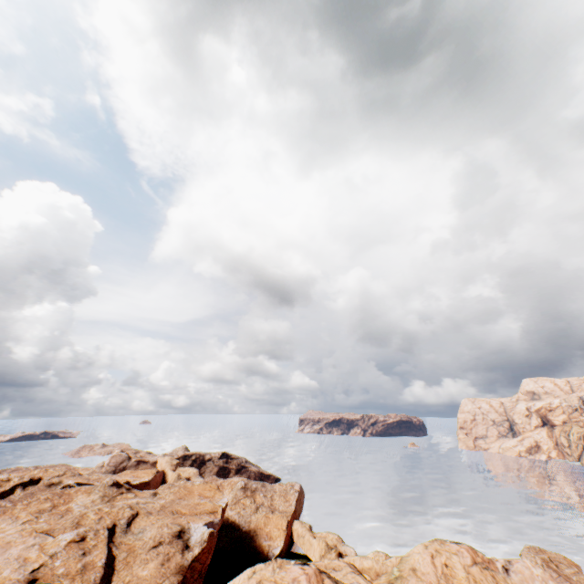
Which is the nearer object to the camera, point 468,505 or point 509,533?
point 509,533

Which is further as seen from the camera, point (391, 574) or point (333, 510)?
point (333, 510)

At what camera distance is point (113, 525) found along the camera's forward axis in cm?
3706

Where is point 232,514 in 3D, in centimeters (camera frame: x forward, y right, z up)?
(5928, -1213, -4511)

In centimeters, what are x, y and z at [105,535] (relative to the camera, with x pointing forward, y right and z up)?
(3434, -2195, -2860)

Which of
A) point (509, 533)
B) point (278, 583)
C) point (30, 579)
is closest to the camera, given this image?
point (278, 583)

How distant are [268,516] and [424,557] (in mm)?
31411

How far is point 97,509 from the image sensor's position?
39312mm

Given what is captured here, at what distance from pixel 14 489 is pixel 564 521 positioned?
120m

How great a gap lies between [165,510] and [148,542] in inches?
416

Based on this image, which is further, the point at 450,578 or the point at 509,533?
the point at 509,533

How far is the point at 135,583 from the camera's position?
29.2m

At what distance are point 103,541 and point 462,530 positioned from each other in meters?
70.1

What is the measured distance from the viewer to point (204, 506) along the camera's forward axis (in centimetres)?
4578

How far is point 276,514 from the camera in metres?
56.8

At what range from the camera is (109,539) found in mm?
33969

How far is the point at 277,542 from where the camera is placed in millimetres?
50812

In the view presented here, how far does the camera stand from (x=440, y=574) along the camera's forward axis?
109 ft

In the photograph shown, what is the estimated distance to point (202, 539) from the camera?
33844 mm

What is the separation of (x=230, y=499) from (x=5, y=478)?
45841 mm

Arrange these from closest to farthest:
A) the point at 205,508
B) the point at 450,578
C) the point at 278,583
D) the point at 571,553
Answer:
the point at 278,583 → the point at 450,578 → the point at 205,508 → the point at 571,553

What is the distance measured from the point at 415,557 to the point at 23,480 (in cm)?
7417

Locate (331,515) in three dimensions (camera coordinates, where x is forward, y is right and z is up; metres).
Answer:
(71.19, 9.68, -54.39)
